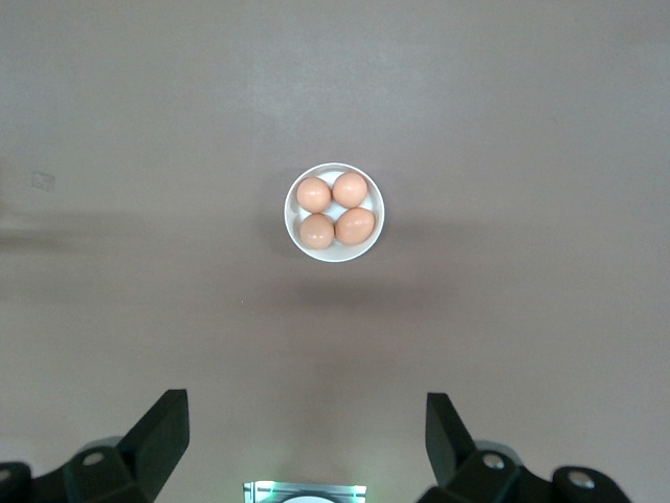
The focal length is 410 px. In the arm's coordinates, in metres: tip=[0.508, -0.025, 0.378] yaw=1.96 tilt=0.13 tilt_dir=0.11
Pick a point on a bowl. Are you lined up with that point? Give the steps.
Bowl: at (338, 252)
Going straight down, the gripper lands at: (335, 235)
Offset right in the picture: about 0.003 m
Offset up in the picture: about -0.022 m
Picture right, in the arm's axes = (cos(yaw), sin(yaw)) = (cos(1.96), sin(1.96)) = (-0.379, 0.925)
Picture up, in the arm's axes = (-sin(yaw), cos(yaw)) = (-0.925, -0.379)
Move = offset right * picture right + offset up * picture up = 0.003 * (-0.379, 0.925) + (-0.022) * (-0.925, -0.379) = (0.019, 0.011) m
Target = tip + move = (0.508, -0.025) + (0.019, 0.011) = (0.527, -0.014) m
Distance to move = sqrt(0.019^2 + 0.011^2) = 0.022 m
Lined up (within 0.02 m)? 0.022 >= 0.02, so no
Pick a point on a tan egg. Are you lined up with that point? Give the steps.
Tan egg: at (350, 188)
Going straight down, the gripper lands at: (335, 235)
Offset right in the picture: about 0.018 m
Offset up in the picture: about 0.059 m
Picture right, in the arm's axes = (cos(yaw), sin(yaw)) = (cos(1.96), sin(1.96)) = (-0.379, 0.925)
Picture up, in the arm's axes = (-sin(yaw), cos(yaw)) = (-0.925, -0.379)
Move = offset right * picture right + offset up * picture up = 0.018 * (-0.379, 0.925) + 0.059 * (-0.925, -0.379) = (-0.061, -0.006) m
Target = tip + move = (0.508, -0.025) + (-0.061, -0.006) = (0.447, -0.031) m
Distance to move = sqrt((-0.061)^2 + (-0.006)^2) = 0.061 m
Lined up (within 0.02 m)? 0.061 >= 0.02, so no
